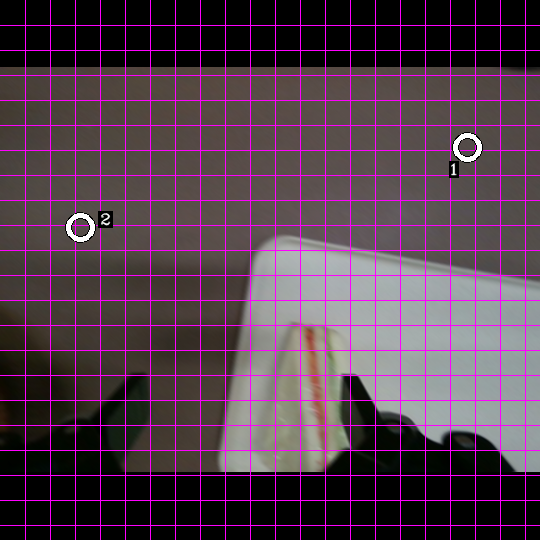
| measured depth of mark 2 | 32.6 centimeters |
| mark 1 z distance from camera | 32.7 centimeters |
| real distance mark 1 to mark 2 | 39.7 centimeters |
